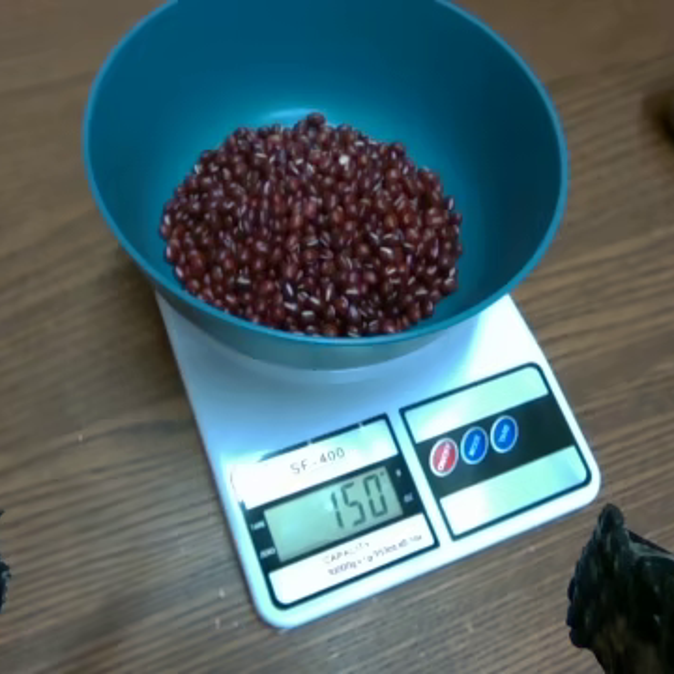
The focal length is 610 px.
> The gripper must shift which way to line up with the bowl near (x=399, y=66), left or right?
right
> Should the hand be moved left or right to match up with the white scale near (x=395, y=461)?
right
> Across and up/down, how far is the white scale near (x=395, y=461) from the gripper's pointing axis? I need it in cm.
3.9 centimetres to the right, 8.0 centimetres down
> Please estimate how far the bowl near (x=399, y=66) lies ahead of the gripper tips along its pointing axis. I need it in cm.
21.9 centimetres
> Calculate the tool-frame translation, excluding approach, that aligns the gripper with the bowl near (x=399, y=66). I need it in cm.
4.3 centimetres to the right, 6.3 centimetres up
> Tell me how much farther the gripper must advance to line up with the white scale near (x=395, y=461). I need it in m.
0.129 metres
